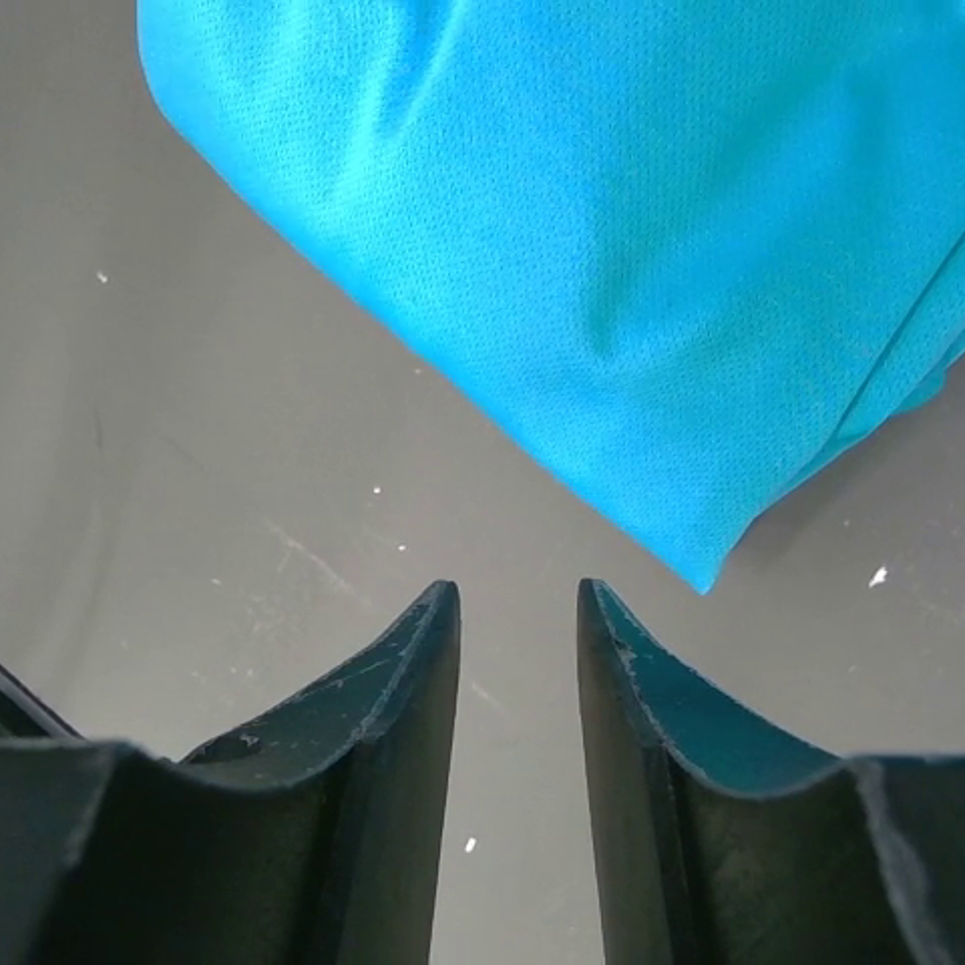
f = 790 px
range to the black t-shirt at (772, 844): Not in frame.
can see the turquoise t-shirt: Yep.
